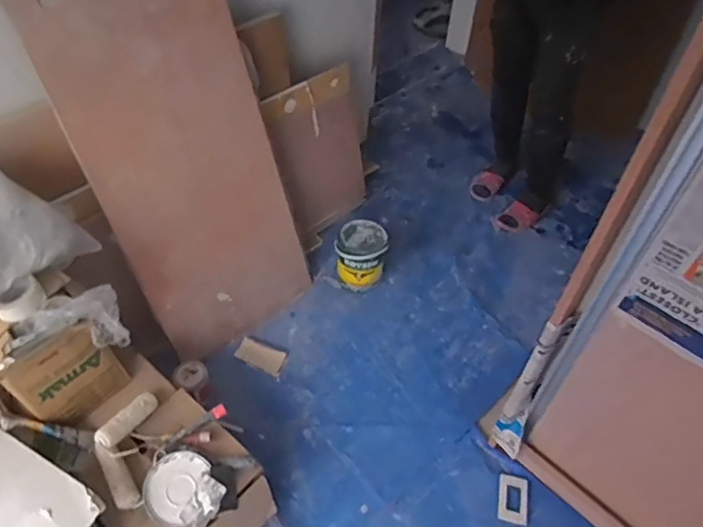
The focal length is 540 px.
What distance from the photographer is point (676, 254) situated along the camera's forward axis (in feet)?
3.188

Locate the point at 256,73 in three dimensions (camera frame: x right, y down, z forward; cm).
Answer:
(-30.6, -59.8, 169.7)

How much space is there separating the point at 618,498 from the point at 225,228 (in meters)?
1.277

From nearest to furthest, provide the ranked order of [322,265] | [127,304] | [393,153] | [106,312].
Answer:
[106,312], [127,304], [322,265], [393,153]

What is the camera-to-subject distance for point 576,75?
6.113 feet

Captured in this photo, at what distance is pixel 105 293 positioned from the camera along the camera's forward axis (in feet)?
4.001

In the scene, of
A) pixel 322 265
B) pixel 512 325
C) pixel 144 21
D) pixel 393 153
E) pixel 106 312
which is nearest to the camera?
pixel 106 312

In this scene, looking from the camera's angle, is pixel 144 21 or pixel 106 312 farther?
pixel 144 21

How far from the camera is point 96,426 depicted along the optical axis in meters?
1.346

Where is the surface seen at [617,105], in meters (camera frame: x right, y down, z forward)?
(0.820, -0.497, 1.868)

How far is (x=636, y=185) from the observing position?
959 millimetres

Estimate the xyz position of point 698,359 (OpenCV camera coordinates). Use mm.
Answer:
(596, 169, 1046)

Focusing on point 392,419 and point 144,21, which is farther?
point 392,419

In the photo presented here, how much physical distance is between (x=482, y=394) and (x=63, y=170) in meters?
1.425

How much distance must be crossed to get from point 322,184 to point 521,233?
31.09 inches

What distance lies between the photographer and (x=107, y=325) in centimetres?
123.6

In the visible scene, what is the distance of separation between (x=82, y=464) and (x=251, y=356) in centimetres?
62.0

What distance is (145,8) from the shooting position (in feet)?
4.546

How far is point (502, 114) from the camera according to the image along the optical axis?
7.912 ft

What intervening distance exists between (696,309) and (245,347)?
3.979 feet

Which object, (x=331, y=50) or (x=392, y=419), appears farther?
(x=331, y=50)

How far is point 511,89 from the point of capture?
2.327 meters

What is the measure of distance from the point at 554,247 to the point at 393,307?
2.249 feet
